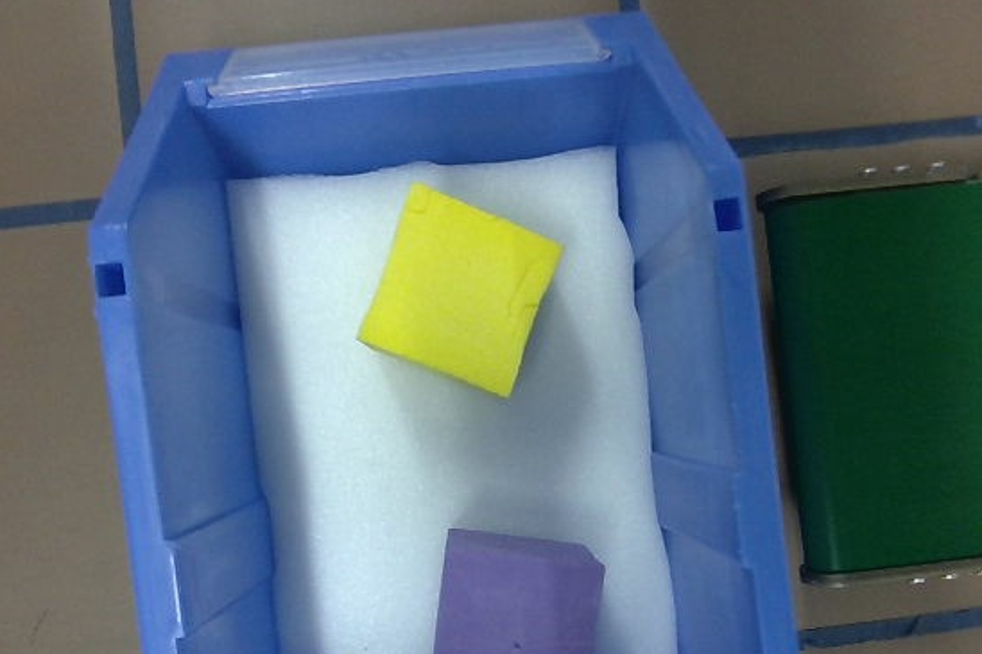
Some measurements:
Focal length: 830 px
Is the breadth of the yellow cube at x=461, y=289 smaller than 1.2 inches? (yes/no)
no

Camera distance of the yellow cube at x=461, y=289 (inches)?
Maybe 11.7 inches.

